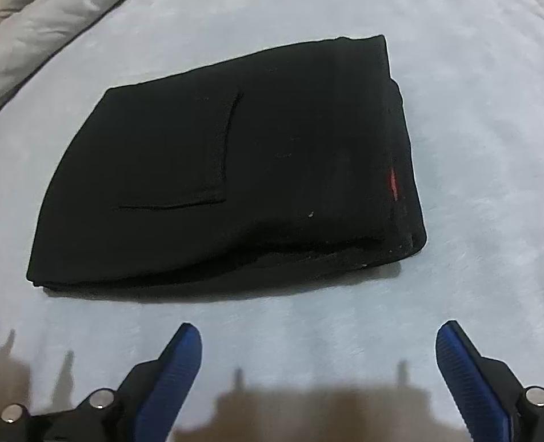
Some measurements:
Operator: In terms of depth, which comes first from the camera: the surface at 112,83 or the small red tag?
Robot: the small red tag
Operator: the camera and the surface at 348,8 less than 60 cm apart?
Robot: yes
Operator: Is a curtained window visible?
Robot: no
